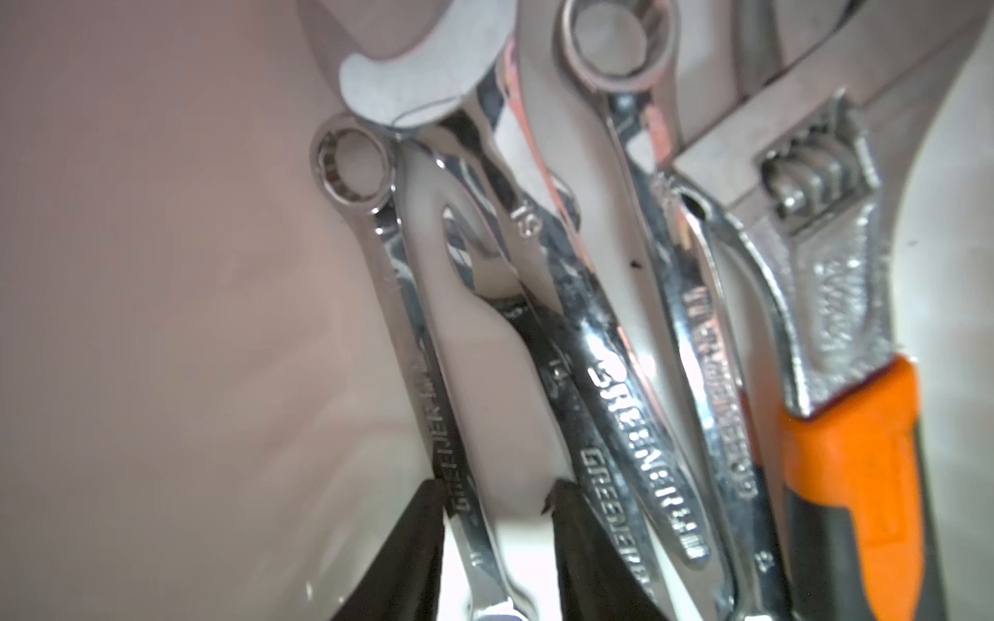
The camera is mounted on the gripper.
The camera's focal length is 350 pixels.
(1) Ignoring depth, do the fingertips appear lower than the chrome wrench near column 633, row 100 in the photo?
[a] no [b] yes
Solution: b
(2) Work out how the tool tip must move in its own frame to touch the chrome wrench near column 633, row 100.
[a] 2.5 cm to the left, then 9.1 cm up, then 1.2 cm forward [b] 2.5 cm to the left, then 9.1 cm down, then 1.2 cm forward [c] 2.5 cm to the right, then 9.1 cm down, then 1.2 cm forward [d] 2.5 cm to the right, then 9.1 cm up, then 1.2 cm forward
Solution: d
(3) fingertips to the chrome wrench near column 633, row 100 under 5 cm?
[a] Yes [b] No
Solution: b
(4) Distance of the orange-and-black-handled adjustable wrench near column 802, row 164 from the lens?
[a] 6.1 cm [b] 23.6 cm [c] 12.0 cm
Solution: a
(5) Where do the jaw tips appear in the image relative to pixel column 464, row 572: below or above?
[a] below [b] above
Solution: b
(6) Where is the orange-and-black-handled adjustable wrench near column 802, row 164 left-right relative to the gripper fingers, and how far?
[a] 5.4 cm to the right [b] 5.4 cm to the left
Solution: a
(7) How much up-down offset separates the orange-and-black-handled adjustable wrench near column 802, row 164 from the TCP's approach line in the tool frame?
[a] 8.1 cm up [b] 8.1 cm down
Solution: a
